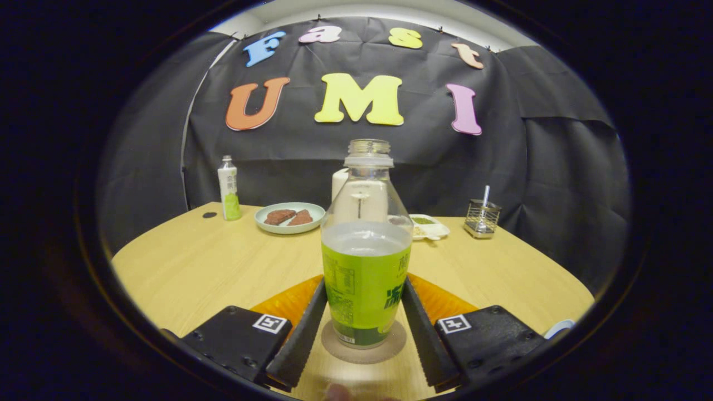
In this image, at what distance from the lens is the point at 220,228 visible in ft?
1.265

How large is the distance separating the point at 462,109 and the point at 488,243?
0.625 m

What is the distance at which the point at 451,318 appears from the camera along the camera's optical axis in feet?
0.216

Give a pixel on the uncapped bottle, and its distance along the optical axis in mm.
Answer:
(364, 261), 101 mm

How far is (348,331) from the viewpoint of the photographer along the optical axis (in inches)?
4.52

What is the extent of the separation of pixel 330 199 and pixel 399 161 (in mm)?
301

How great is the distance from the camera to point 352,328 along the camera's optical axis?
113mm

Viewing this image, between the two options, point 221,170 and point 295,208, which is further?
point 295,208

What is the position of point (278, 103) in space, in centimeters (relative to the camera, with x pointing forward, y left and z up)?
(56.5, 34.0, 47.2)

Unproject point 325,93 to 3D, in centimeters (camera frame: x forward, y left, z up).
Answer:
(56.8, 14.5, 49.9)

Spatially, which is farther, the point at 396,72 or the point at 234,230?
the point at 396,72

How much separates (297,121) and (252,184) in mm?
339

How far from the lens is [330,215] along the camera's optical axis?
0.386 ft

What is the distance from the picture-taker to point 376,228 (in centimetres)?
10.8

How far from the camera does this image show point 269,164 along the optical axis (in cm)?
61.7

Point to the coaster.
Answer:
(364, 354)

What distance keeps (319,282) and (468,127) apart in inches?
31.87

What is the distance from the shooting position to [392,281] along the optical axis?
10.8cm

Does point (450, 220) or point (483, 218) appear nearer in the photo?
point (483, 218)
